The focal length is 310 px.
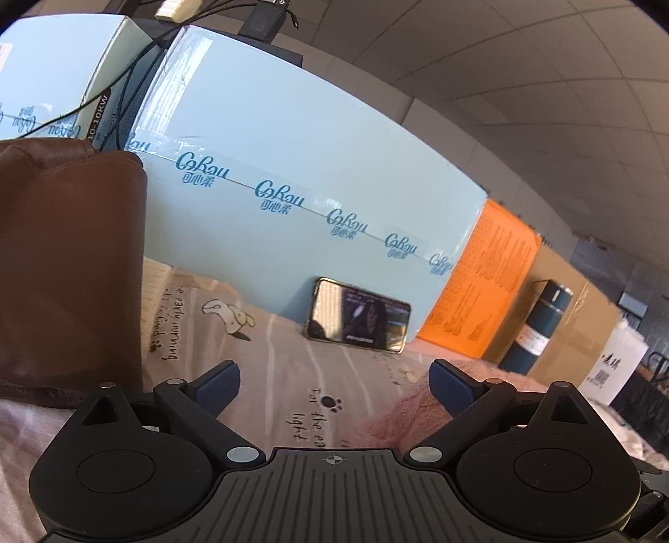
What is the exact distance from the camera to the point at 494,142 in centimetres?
359.0

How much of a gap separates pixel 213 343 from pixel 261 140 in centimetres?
19.6

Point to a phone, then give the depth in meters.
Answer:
(360, 318), 0.394 meters

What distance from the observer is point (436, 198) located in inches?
15.30

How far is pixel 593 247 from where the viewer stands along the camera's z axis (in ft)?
14.887

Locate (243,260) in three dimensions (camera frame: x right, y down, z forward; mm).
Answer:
(-99, -29, 323)

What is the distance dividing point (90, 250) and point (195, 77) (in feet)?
0.652

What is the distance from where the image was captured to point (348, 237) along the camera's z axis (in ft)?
1.186

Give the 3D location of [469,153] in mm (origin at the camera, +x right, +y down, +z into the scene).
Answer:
(1918, -1921, 3913)

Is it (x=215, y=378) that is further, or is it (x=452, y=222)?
(x=452, y=222)

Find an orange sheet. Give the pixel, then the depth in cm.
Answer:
(481,284), 53.0 cm

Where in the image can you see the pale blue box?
[314, 167]

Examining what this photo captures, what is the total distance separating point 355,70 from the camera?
3303mm

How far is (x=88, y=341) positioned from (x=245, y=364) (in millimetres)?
139

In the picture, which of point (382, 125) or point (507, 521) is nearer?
point (507, 521)

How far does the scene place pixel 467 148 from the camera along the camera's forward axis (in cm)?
387.8

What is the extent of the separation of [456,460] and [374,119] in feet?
1.109

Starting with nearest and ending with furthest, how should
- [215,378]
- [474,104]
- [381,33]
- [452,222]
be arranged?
[215,378], [452,222], [381,33], [474,104]

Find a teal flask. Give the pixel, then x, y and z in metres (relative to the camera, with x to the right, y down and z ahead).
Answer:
(535, 330), at (0.379, 0.082, 0.503)

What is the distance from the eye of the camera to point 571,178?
307.0cm

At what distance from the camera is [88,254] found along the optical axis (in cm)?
13.2

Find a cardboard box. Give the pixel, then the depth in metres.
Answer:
[586, 326], 0.585 metres
